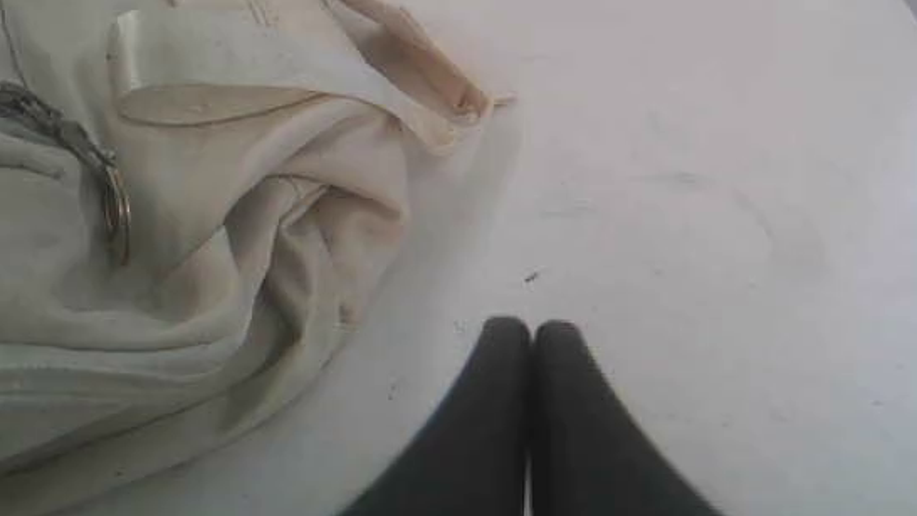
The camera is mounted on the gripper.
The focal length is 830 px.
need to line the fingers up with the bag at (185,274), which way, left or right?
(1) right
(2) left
(2)
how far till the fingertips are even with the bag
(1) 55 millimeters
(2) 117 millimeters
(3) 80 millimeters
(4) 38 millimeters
(2)
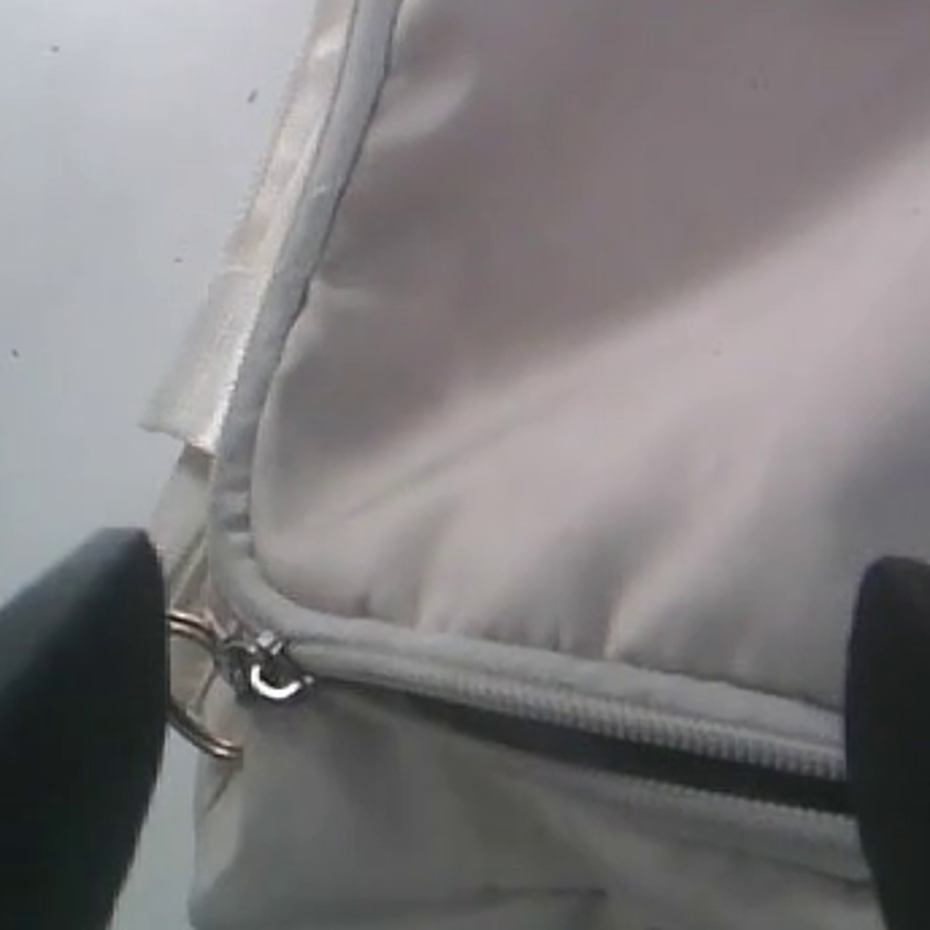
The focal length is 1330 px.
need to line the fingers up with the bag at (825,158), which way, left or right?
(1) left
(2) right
(2)
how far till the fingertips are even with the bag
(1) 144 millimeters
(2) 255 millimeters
(1)
